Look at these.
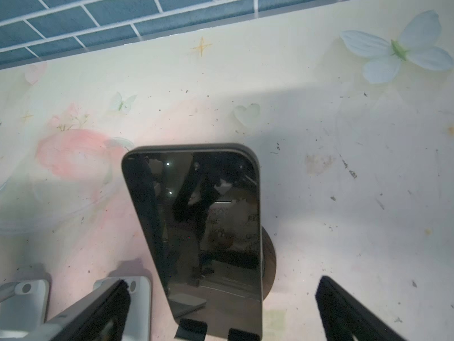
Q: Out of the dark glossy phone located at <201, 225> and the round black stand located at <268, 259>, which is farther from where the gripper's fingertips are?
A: the round black stand
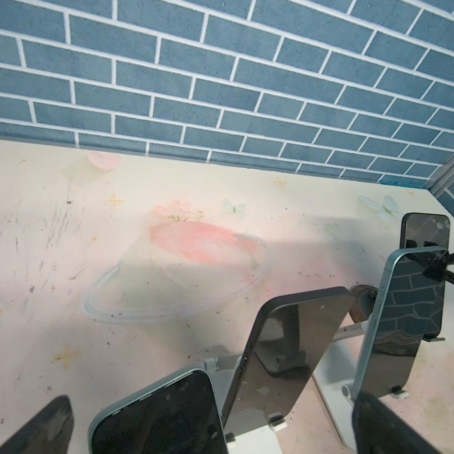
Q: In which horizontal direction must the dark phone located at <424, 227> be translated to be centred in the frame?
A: left
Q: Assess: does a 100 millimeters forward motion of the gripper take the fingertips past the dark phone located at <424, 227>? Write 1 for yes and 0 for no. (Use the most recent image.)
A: 0
